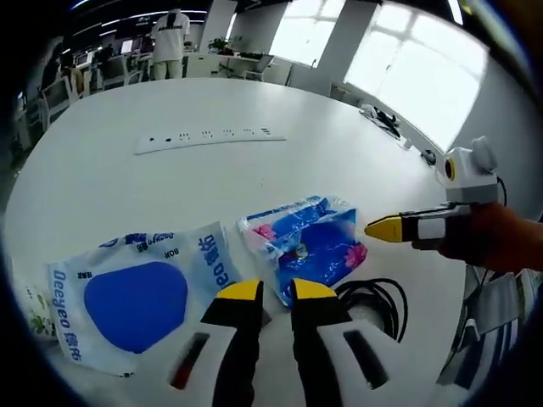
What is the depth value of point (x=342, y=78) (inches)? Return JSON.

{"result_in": 82.8}

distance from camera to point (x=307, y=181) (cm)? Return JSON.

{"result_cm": 27.9}

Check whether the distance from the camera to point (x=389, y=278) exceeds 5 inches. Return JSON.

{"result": true}

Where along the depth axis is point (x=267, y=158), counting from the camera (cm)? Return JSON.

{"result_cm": 28.8}

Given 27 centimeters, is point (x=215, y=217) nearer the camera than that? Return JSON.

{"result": true}

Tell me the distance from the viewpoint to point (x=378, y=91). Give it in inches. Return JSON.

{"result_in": 69.9}

